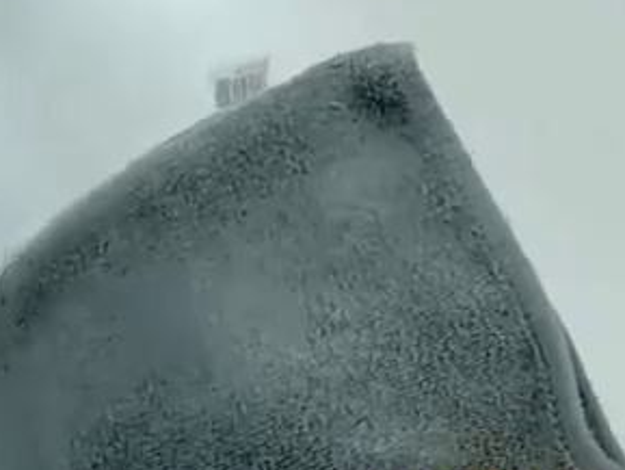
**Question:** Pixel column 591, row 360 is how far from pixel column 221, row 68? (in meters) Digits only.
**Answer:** 0.186

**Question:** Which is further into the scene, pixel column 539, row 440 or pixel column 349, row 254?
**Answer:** pixel column 349, row 254

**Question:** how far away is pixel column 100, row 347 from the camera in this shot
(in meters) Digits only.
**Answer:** 0.146

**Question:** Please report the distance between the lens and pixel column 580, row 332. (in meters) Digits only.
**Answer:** 0.117

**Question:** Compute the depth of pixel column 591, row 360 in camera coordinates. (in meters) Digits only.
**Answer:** 0.113

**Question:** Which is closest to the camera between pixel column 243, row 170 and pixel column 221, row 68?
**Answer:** pixel column 243, row 170

